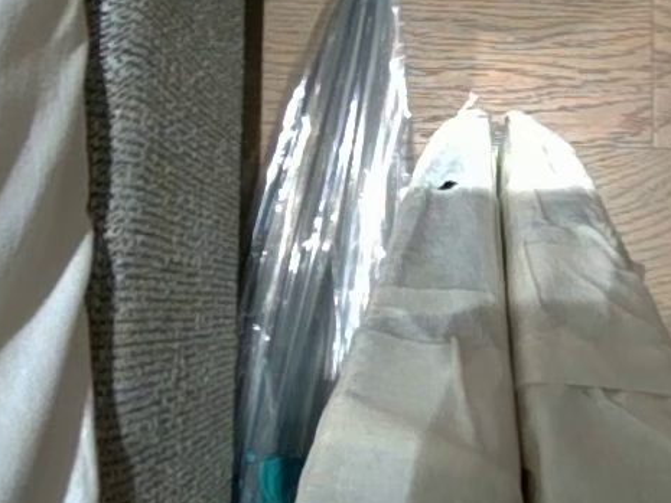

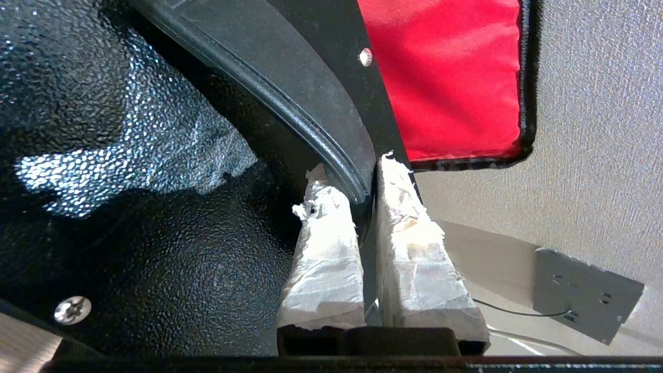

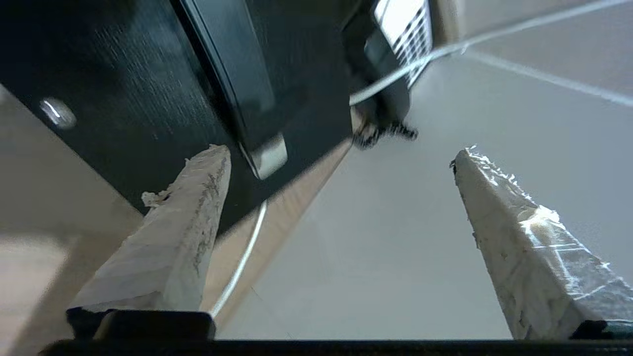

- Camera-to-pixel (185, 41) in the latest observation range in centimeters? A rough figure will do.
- Looks like 16cm.
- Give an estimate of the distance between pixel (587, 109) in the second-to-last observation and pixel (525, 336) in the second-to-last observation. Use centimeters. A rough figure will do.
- They're about 52cm apart.
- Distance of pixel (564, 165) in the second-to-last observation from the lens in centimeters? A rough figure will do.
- Its depth is about 28cm.
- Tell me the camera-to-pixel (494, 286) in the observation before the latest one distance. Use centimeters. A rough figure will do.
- Its depth is about 51cm.
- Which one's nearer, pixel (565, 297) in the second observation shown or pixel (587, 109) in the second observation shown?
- The nearer one is pixel (587, 109) in the second observation shown.
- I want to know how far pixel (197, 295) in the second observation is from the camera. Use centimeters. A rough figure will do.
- Somewhere near 13cm.
